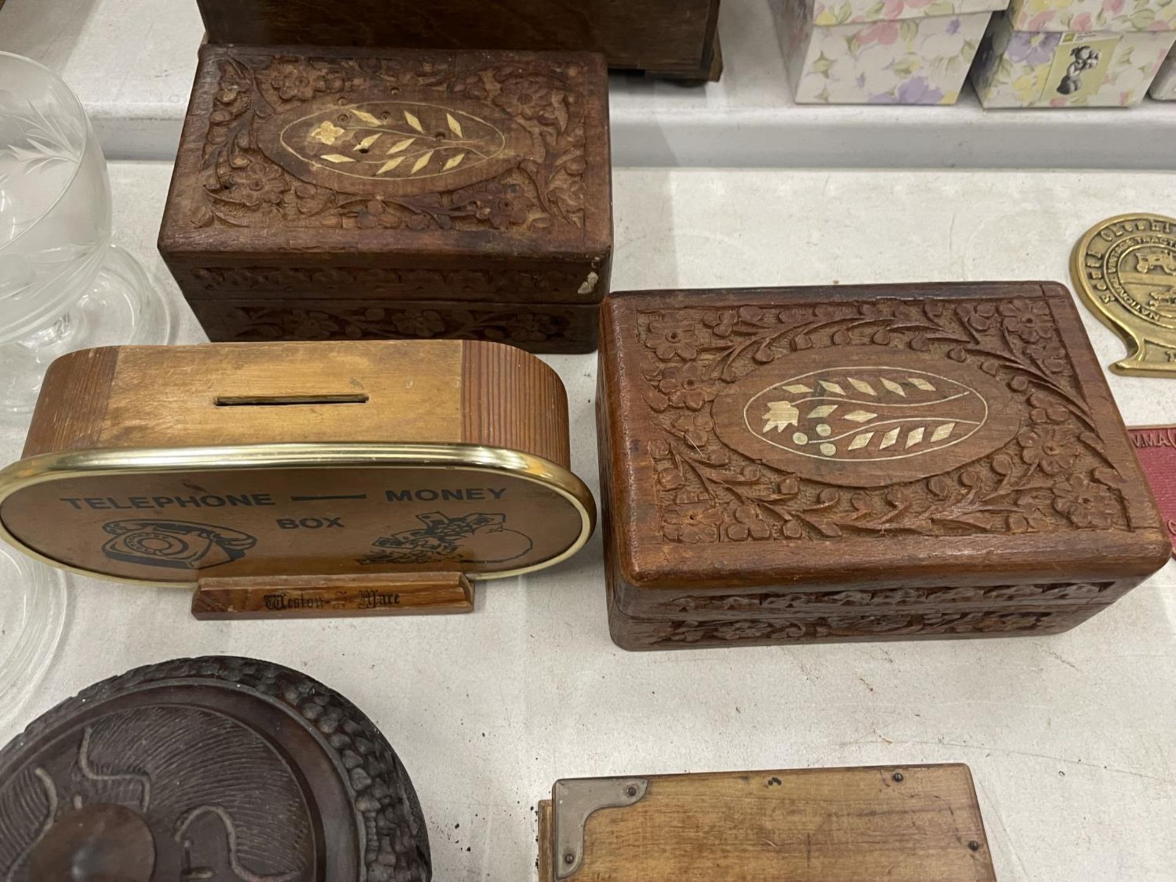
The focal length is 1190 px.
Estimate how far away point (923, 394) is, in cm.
33.6
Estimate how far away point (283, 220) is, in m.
0.359
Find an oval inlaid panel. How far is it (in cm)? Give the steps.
Position in the image: (865, 415)
Endpoints: (714, 413), (1017, 422)
Apparent size = sqrt((1017 - 714)**2 + (422 - 413)**2) = 303 px
Real size ~ 8.5 cm
Depth = focal length * real size / apparent size = 1190 * 8.5 / 303 = 33.4 cm
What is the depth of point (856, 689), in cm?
36.1
